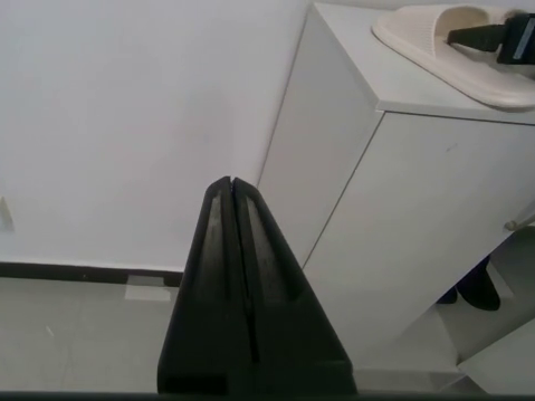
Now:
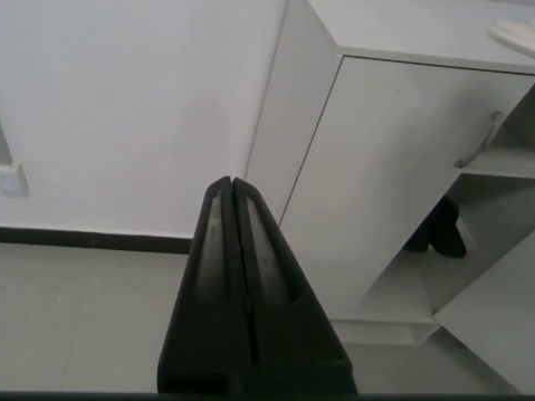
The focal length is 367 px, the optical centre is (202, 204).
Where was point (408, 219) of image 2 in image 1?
[442, 280]
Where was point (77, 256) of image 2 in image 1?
[67, 292]
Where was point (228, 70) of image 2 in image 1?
[233, 101]
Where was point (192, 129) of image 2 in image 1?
[192, 162]
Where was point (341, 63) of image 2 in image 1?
[381, 119]
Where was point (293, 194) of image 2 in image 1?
[311, 259]
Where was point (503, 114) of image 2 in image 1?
out of view
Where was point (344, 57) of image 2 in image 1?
[386, 113]
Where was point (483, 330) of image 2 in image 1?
[518, 388]
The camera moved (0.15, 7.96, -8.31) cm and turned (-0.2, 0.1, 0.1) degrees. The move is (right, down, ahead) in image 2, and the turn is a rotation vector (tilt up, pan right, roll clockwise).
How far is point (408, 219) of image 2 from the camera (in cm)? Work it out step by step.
Same point in image 1: (442, 280)
Lens distortion: small
Without the rotation = (442, 280) rotated by (0.2, -0.1, -0.1) degrees = (441, 278)
Disparity in y = 278 - 219 = 59 px
Pixels from centre = 278 - 204 = 74 px
Depth = (focal length * move down - pixels from centre * move ahead) / disparity = (367 * 7.96 - 74 * (-8.31)) / 59 = (2921.32 - (-614.94)) / 59 = 3536.26 / 59 = 59.9 cm
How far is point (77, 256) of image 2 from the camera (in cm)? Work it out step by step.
Same point in image 1: (67, 292)
Lens distortion: small
Without the rotation = (67, 292) rotated by (0.2, -0.1, -0.1) degrees = (67, 291)
Disparity in y = 291 - 256 = 35 px
Pixels from centre = 291 - 204 = 87 px
Depth = (focal length * move down - pixels from centre * move ahead) / disparity = (367 * 7.96 - 87 * (-8.31)) / 35 = (2921.32 - (-722.97)) / 35 = 3644.29 / 35 = 104.1 cm
